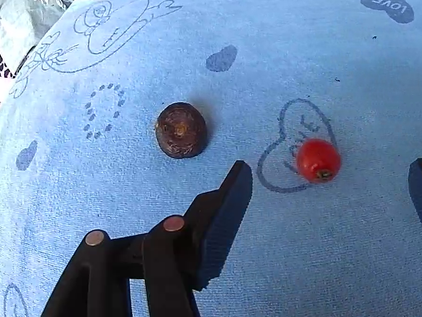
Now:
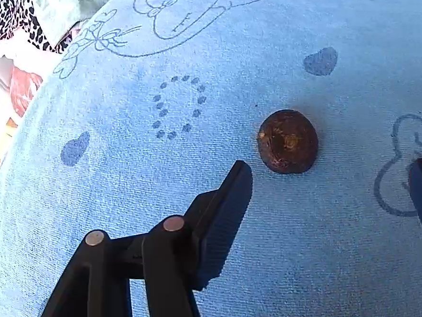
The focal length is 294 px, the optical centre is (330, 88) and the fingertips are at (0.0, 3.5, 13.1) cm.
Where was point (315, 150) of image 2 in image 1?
[205, 136]
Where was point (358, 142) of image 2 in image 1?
[247, 127]
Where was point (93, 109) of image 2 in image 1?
[39, 120]
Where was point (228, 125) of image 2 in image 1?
[139, 122]
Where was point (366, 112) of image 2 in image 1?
[258, 101]
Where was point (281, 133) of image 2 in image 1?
[172, 122]
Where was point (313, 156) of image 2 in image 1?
[203, 141]
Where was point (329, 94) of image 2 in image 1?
[225, 87]
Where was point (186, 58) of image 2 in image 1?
[111, 68]
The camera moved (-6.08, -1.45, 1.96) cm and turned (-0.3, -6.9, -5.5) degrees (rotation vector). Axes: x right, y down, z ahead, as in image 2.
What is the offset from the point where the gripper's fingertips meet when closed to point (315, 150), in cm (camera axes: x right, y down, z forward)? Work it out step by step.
Match in image 1: (205, 136)
Lens distortion: too large to triangulate
Estimated depth ≈ 18.9 cm
Right of the camera = (x − centre x) × depth ÷ focal length = (315 − 330) × 18.9 ÷ 294 = -1.0 cm
Down from the camera = (y − centre y) × depth ÷ focal length = (150 − 88) × 18.9 ÷ 294 = 4.0 cm
Offset = (right, down, depth) − fingertips = (-1.0, 4.0, 18.9) − (0.0, 3.5, 13.1) = (-1.0, 0.5, 5.8) cm
Is that point where the fingertips would close? no
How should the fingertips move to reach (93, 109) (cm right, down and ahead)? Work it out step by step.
Match in image 1: (39, 120)
Lens distortion: too large to triangulate
Estimated depth ≈ 20.4 cm
Right of the camera ≈ -21.8 cm
Down from the camera ≈ 1.9 cm
Offset = (right, down, depth) − fingertips = (-21.8, 1.9, 20.4) − (0.0, 3.5, 13.1) = (-21.8, -1.6, 7.3) cm
Is that point where the fingertips would close? no
